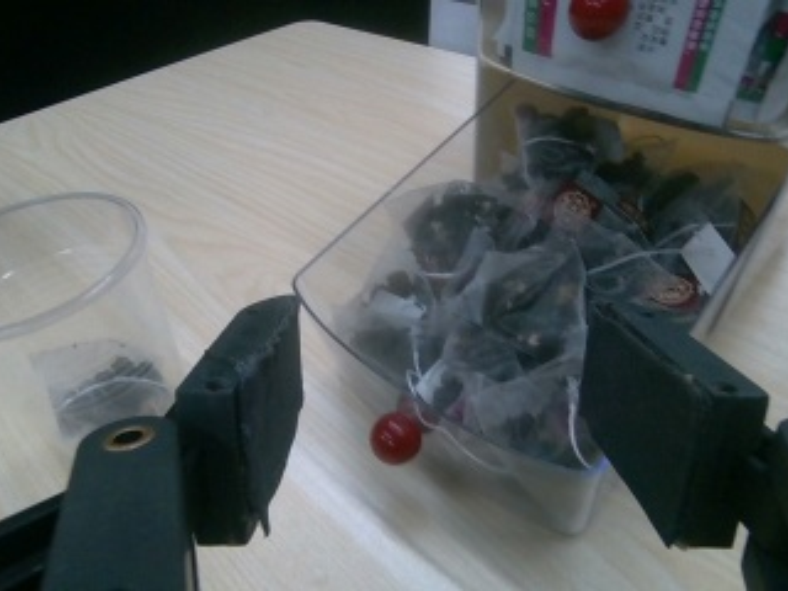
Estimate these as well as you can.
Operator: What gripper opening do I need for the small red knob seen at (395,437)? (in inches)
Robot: Roughly 0.7 in.
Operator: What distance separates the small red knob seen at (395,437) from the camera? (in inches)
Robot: Roughly 6.9 in.
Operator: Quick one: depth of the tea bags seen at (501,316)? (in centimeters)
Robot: Roughly 18.3 cm.
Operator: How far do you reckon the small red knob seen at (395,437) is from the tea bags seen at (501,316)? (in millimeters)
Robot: Roughly 54 mm.
